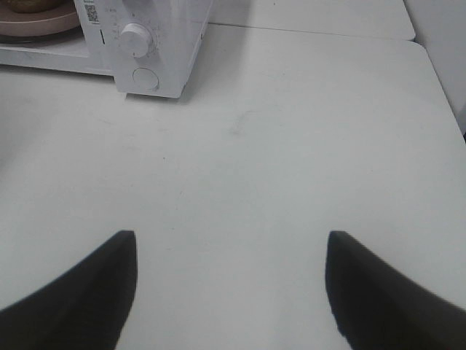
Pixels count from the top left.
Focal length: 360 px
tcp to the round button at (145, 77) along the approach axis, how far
0.411 metres.
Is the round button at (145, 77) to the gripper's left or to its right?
Left.
